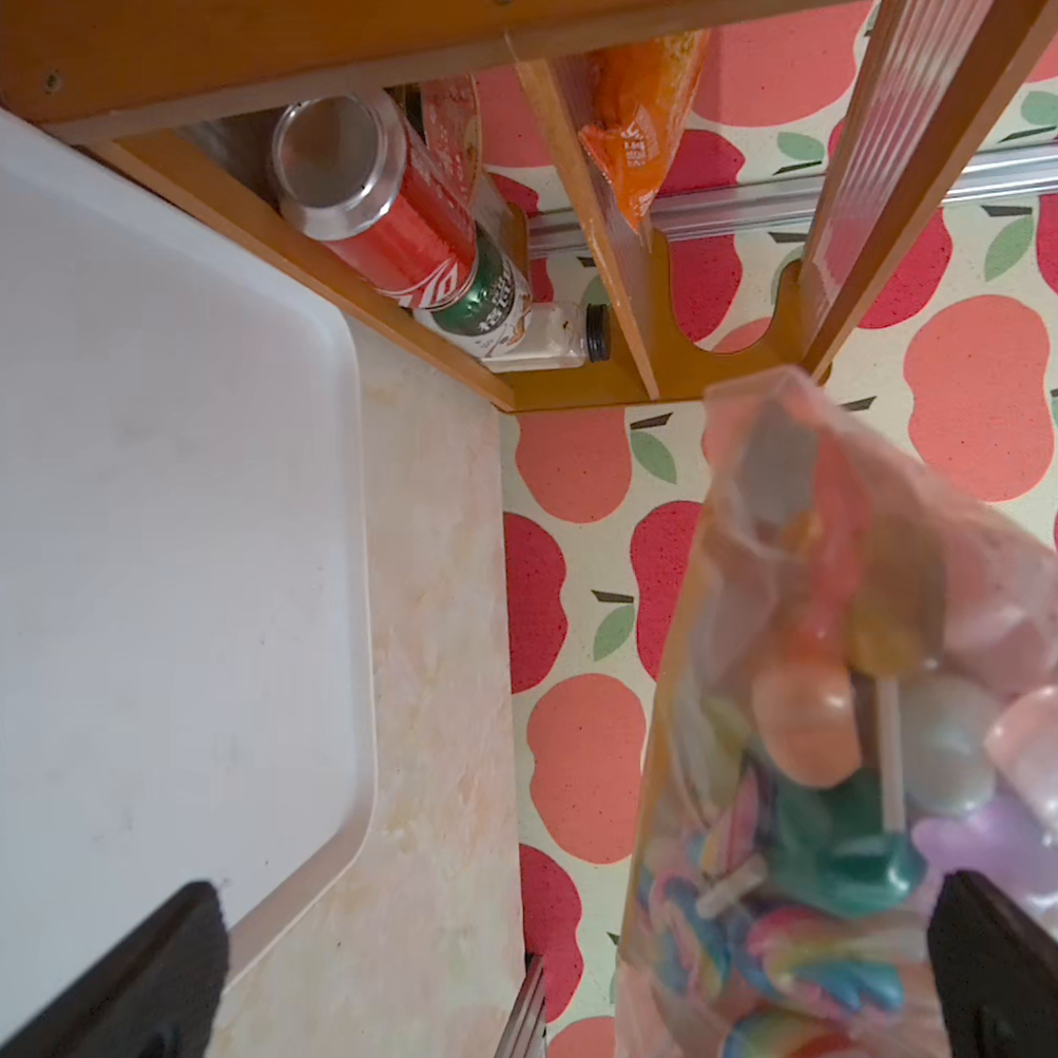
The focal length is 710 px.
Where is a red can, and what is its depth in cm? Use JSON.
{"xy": [366, 198], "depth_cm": 28.7}
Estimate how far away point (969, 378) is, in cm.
69.3
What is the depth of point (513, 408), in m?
0.660
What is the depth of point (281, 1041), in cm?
31.5
